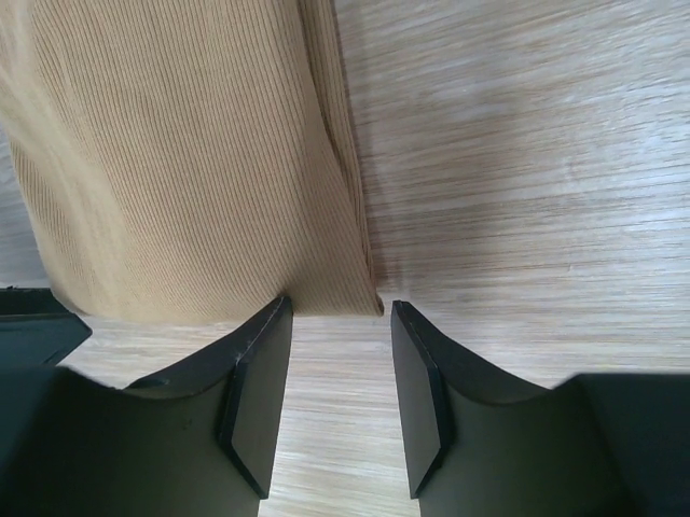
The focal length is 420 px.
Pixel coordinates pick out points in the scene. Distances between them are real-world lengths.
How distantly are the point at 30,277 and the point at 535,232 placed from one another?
266 millimetres

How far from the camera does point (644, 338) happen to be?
5.18 inches

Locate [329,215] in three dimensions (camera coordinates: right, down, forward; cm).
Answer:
(-0.6, -1.4, 13.9)

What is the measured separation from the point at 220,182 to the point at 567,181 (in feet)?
0.352

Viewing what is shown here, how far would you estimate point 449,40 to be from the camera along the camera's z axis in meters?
0.118

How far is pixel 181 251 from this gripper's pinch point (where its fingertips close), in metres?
0.060

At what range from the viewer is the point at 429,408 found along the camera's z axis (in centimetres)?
7.9

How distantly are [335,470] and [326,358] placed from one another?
7.0 centimetres

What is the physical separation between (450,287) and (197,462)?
0.107 meters

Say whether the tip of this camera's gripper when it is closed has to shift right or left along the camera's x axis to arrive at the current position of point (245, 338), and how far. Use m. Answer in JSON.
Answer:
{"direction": "left", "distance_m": 0.022}

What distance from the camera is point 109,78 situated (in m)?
0.134

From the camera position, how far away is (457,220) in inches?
5.43

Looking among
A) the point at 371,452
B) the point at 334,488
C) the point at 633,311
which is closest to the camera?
the point at 633,311

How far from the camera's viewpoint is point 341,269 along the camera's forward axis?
0.478 feet

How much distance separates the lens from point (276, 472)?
23.3 cm

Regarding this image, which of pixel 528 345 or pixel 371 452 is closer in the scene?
pixel 528 345

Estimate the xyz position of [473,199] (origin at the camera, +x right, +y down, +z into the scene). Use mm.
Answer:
(40, -18, 133)

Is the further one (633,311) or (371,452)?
(371,452)

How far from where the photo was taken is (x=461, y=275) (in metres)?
0.145

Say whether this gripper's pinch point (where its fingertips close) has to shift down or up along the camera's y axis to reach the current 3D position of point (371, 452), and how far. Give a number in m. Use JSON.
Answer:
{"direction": "down", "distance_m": 0.074}

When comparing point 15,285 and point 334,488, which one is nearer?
point 334,488

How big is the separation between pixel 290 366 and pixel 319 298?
58mm

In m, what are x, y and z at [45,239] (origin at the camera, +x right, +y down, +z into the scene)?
(-0.131, -0.008, 0.183)

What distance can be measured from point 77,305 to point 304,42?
15.5 centimetres

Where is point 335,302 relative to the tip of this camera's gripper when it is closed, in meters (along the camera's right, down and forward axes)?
(-0.001, -0.002, 0.002)

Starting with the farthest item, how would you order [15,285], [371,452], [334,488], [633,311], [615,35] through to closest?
[15,285] > [334,488] > [371,452] > [633,311] > [615,35]

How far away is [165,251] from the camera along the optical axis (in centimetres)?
15.4
